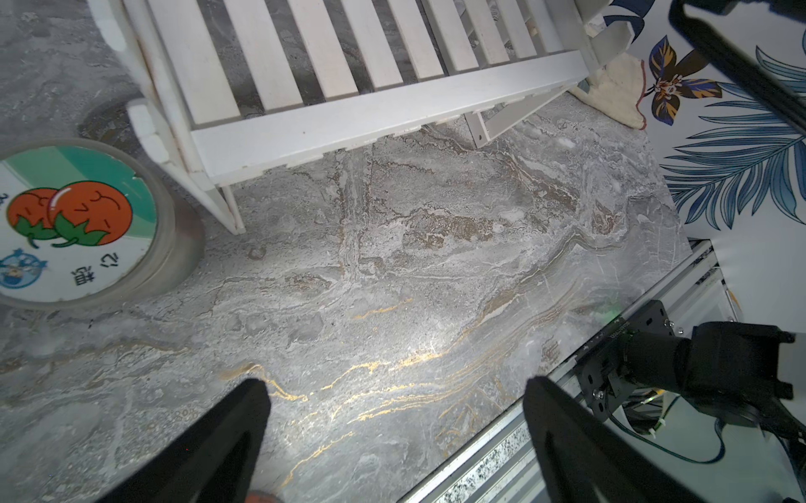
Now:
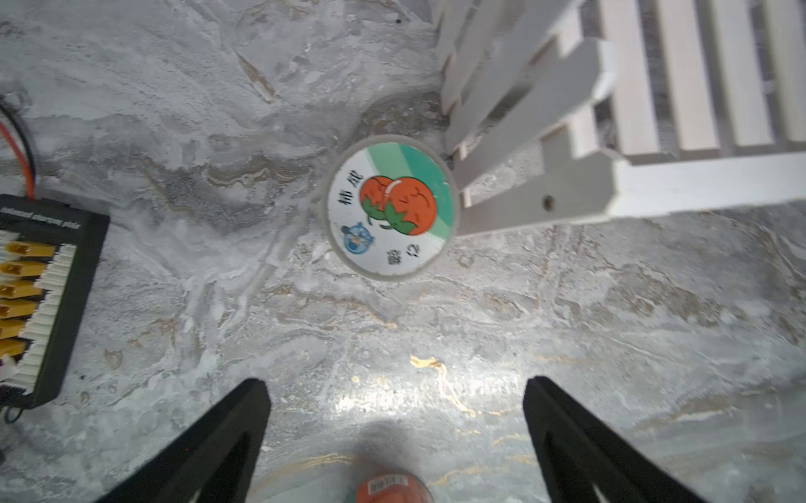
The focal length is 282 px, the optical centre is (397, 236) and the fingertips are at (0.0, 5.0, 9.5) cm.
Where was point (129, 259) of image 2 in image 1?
out of view
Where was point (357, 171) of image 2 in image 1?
[0, 190]
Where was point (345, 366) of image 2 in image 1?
[133, 418]
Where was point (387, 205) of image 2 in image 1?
[57, 219]
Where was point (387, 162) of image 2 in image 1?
[43, 171]
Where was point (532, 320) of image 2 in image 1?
[342, 287]
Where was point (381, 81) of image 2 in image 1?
[97, 85]
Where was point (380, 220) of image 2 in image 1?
[51, 239]
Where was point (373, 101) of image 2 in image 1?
[91, 109]
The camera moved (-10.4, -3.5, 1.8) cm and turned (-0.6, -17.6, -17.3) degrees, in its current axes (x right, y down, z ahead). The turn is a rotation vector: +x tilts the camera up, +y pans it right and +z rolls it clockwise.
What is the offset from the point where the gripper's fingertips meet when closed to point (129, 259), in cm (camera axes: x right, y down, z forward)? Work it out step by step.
Same point in image 1: out of view, so can't triangulate
Estimated depth ≈ 23.0 cm
Right of the camera = (x - centre x) × depth / focal length = (129 - 397) × 23.0 / 282 = -21.9 cm
Down from the camera = (y - centre y) × depth / focal length = (259 - 236) × 23.0 / 282 = 1.9 cm
From the fingertips = (right, down, depth) - fingertips = (-21.9, 1.9, 23.0) - (0.0, 5.0, 9.5) = (-21.9, -3.1, 13.5) cm
Between the fingers? no
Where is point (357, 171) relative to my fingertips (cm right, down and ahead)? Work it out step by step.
Same point in image 1: (0, 190)
Lens distortion: small
Corrected for the turn = (0, 190) rotated by (0.6, 17.6, 17.3) degrees = (204, 125)
Disparity in x = 204 - 357 = -153 px
Pixels from centre = 204 - 397 = -193 px
Depth = (focal length × move right - pixels from centre × move ahead) / disparity = (282 × (-10.4) - (-193) × 1.8) / (-153) = (-2932.8 - (-347.4)) / (-153) = -2585.4 / (-153) = 16.9 cm
Right of the camera ≈ -2.3 cm
Down from the camera ≈ -3.6 cm
From the fingertips = (right, down, depth) - fingertips = (-2.3, -3.6, 16.9) - (0.0, 5.0, 9.5) = (-2.3, -8.6, 7.4) cm
Between the fingers? no
